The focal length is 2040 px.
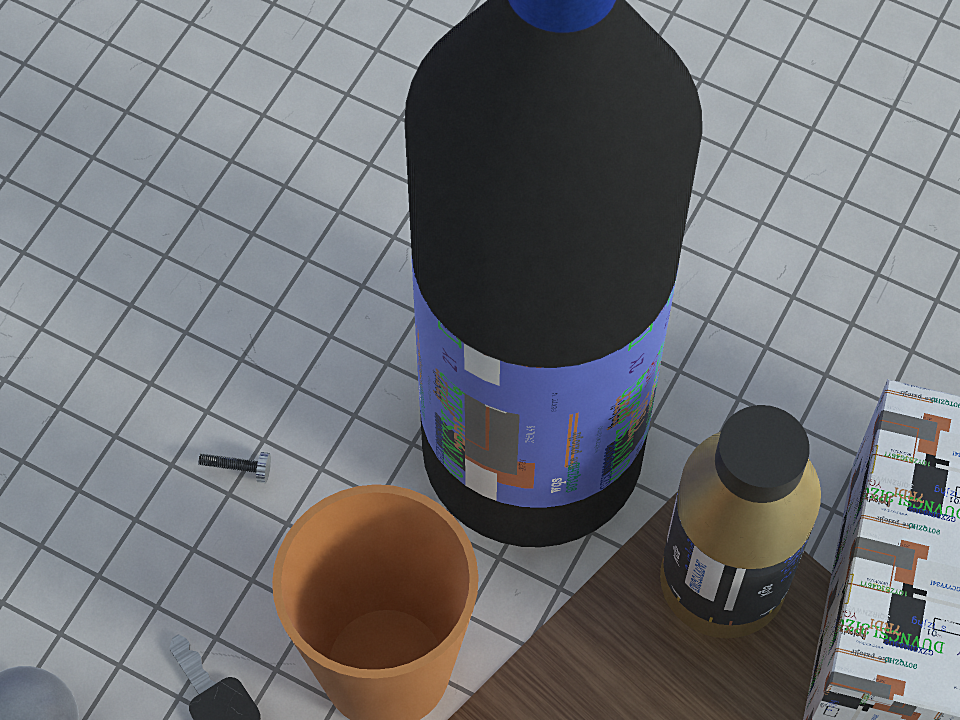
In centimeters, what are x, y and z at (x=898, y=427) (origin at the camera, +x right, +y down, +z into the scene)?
(14.9, 2.4, 72.8)

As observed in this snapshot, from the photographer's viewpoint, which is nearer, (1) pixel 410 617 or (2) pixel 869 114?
(1) pixel 410 617

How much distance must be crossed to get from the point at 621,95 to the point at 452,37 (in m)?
0.06

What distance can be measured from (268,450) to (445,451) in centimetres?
9.3

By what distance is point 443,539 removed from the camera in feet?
2.31

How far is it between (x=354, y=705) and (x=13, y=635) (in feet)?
0.47

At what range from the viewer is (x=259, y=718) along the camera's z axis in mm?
755

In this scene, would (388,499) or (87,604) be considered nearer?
(388,499)

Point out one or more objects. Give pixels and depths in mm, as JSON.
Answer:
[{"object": "cup", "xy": [377, 598], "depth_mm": 765}, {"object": "bolt", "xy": [240, 464], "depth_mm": 796}]

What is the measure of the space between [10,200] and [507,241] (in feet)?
1.13

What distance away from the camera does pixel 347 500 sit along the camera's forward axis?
2.295 feet

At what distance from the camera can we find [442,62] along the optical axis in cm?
58.5

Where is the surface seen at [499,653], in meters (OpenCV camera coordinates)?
(0.007, 0.111, 0.770)

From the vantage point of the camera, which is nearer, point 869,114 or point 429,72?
point 429,72

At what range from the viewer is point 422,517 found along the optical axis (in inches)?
27.75

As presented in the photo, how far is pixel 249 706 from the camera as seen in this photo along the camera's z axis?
757 mm

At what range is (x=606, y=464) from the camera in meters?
0.74

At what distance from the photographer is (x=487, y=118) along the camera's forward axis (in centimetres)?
56.6
